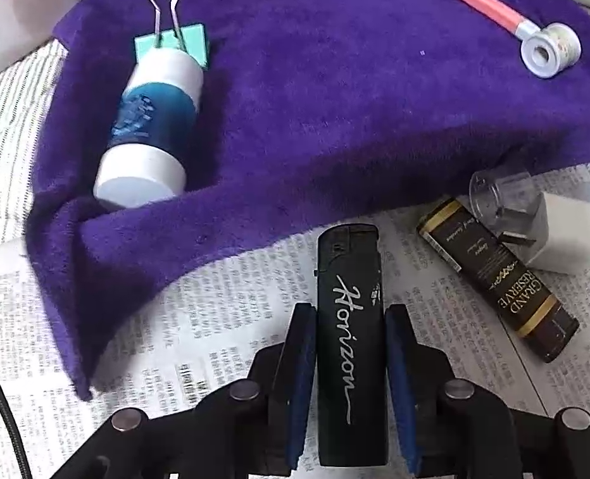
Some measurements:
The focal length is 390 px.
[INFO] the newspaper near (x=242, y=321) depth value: 14.3cm
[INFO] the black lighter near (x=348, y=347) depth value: 11.4cm
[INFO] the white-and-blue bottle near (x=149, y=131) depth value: 13.9cm
